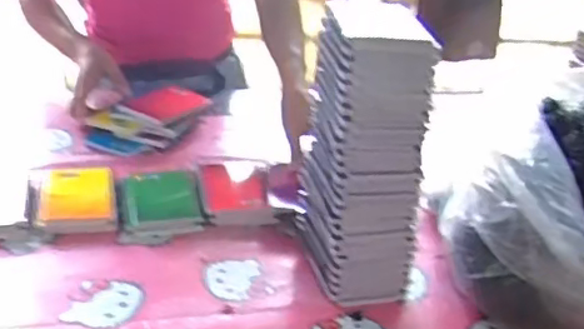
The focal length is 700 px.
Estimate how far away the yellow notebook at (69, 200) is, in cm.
87.3
